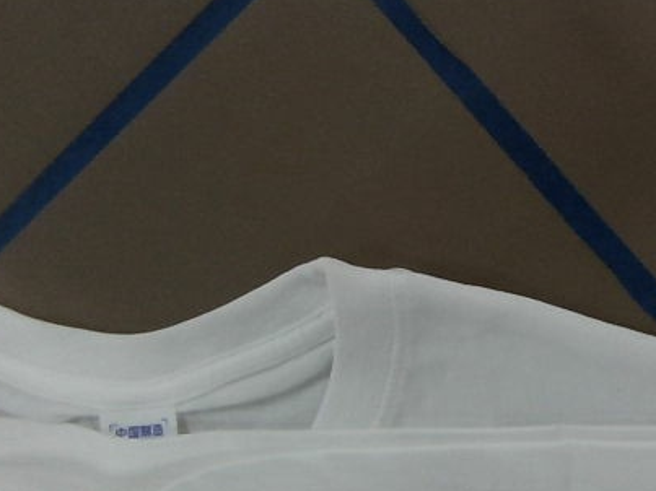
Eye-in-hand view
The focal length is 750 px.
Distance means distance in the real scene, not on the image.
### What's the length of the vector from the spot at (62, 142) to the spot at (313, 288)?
around 108 mm

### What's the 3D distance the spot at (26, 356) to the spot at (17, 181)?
around 65 mm

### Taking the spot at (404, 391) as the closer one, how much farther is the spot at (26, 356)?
around 43 mm

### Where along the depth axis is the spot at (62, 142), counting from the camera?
around 284 mm

